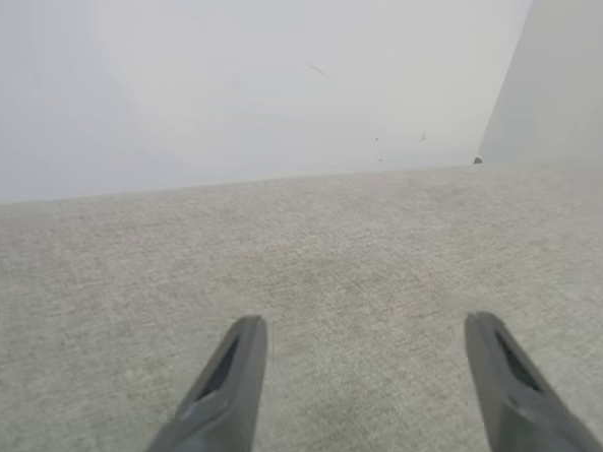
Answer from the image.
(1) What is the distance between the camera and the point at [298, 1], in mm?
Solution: 385 millimetres
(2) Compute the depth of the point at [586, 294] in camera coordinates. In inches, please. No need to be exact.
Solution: 8 inches
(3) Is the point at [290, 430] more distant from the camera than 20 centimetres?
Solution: no
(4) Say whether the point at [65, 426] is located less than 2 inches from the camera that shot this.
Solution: no
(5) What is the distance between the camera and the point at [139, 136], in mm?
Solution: 381 millimetres
